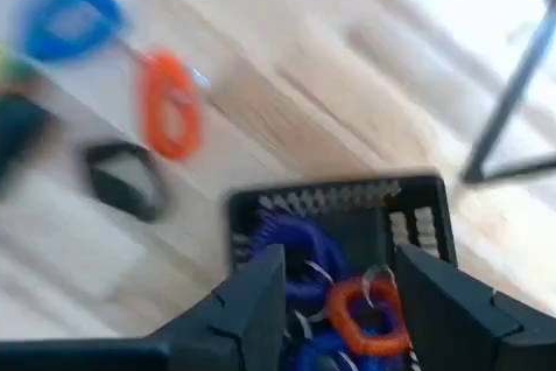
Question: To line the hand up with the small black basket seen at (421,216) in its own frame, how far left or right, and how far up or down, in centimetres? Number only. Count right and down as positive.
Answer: [5.0, 3.1]

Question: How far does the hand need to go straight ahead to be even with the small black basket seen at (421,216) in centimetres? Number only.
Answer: 9.7

